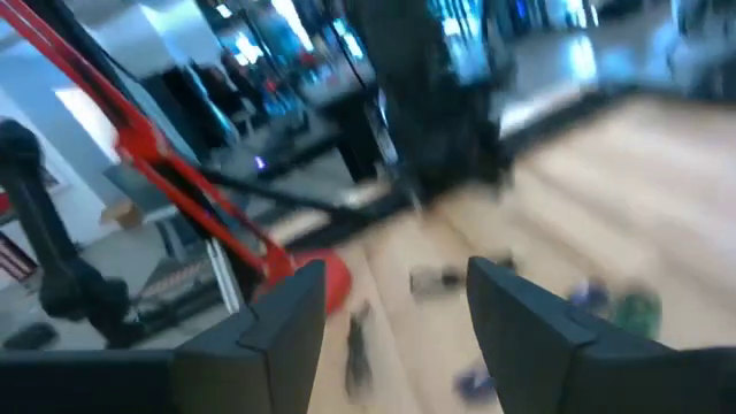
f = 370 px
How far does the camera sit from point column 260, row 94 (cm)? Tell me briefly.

Approximately 397.7 cm.

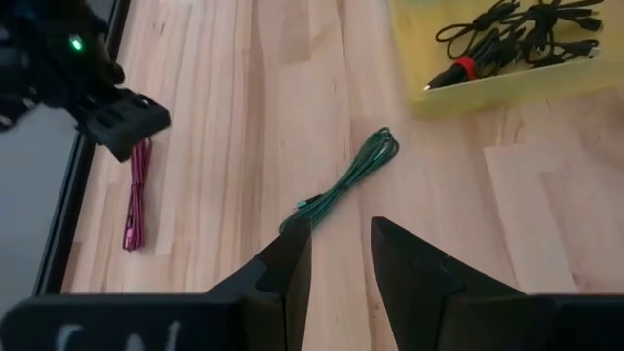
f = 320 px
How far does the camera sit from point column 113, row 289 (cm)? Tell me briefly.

Approximately 38.6 cm.

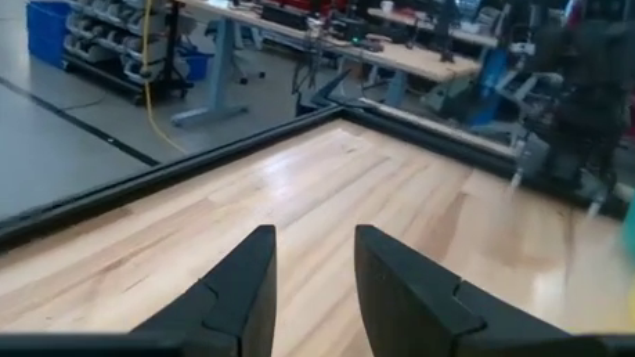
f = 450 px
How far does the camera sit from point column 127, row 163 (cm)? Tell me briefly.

Approximately 235.8 cm.

